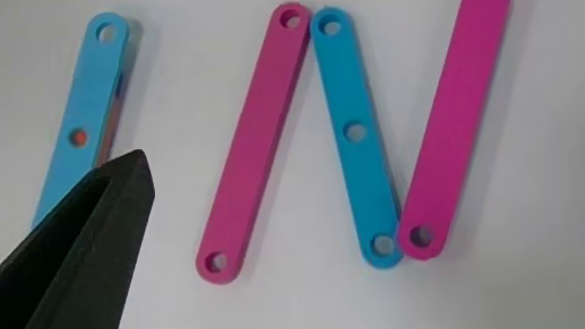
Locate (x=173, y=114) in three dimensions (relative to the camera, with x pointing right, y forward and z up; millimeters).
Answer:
(-52, 339, 22)

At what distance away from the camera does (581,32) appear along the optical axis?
30.3 centimetres

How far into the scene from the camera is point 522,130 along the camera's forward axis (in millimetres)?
297

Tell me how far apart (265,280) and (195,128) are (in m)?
0.077

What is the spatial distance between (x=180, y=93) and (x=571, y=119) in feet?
0.563

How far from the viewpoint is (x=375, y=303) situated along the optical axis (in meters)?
0.291

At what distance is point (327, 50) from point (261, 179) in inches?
2.46

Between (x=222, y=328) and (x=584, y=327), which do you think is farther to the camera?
(x=222, y=328)

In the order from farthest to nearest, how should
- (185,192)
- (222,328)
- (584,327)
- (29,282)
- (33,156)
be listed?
1. (33,156)
2. (185,192)
3. (222,328)
4. (584,327)
5. (29,282)

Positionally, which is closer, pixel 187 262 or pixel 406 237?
pixel 406 237

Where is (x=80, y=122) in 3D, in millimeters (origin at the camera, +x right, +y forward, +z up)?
(-91, 337, 18)

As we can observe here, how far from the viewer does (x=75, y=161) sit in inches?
13.05

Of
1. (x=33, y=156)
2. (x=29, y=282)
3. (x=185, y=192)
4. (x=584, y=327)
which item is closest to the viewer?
(x=29, y=282)

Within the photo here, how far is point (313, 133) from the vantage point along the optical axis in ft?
1.048

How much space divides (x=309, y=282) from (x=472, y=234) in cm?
6.9

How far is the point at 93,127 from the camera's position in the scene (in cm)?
33.5

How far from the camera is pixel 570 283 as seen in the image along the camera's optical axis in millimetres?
273

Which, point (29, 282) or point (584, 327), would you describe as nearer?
point (29, 282)

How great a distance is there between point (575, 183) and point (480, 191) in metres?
0.038

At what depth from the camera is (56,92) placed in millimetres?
359

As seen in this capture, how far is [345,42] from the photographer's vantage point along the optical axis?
321mm

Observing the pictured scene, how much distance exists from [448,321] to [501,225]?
0.144 feet

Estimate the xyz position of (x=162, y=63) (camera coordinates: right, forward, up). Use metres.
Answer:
(-0.058, 0.349, 0.046)
